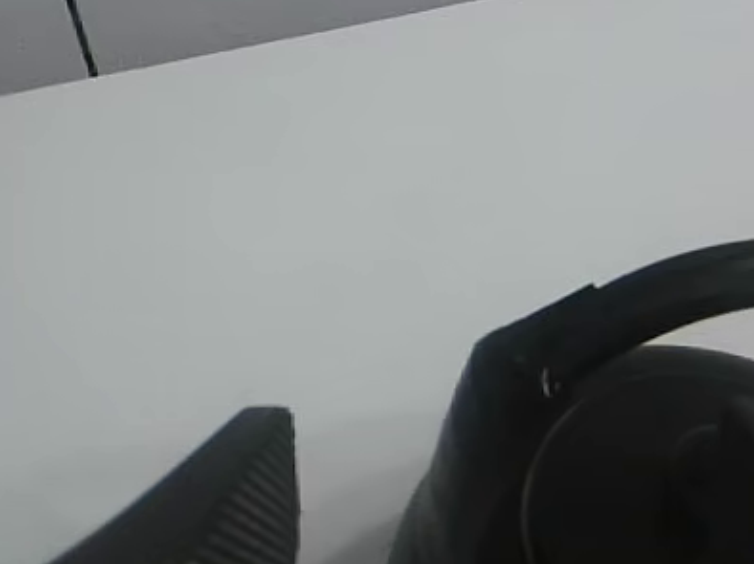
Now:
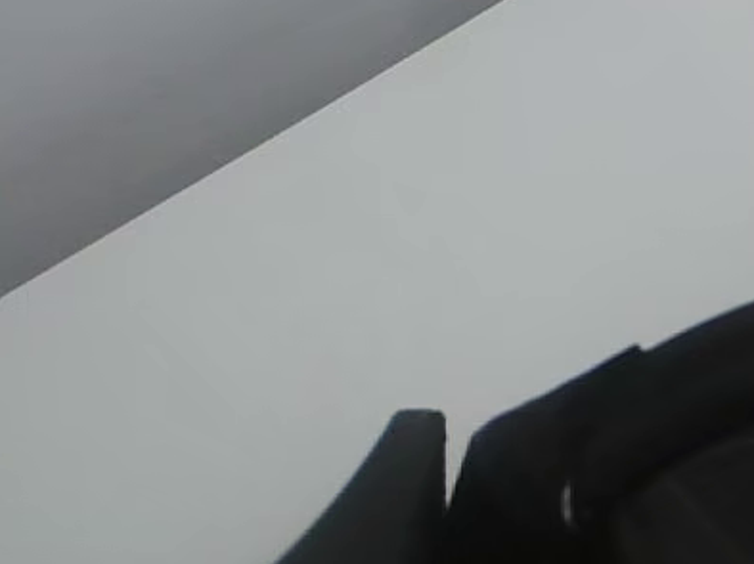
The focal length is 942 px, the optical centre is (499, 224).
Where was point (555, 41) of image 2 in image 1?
out of view
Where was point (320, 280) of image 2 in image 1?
[433, 108]
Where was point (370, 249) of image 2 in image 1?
[480, 97]
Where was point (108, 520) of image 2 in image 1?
[221, 225]
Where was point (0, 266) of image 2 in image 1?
[150, 36]
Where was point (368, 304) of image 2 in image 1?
[470, 134]
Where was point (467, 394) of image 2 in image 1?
[543, 212]
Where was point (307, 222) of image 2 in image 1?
[429, 66]
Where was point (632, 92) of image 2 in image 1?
[728, 43]
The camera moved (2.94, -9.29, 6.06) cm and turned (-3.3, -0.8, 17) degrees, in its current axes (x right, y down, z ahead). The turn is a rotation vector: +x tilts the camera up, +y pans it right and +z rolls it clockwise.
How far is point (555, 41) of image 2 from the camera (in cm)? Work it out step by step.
In image 1: out of view, so can't triangulate
Depth ~ 45.6 cm
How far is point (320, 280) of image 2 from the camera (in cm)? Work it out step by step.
In image 1: (433, 108)
Lens distortion: small
Corrected for the turn = (433, 108) rotated by (3.3, 0.8, -17) degrees = (406, 76)
Disparity in y = 76 - 280 = -204 px
Pixels from centre = 76 - 224 = -148 px
Depth = (focal length * move down - pixels from centre * move ahead) / disparity = (942 * (-9.29) - (-148) * 6.06) / (-204) = (-8751.18 - (-896.88)) / (-204) = -7854.3 / (-204) = 38.5 cm
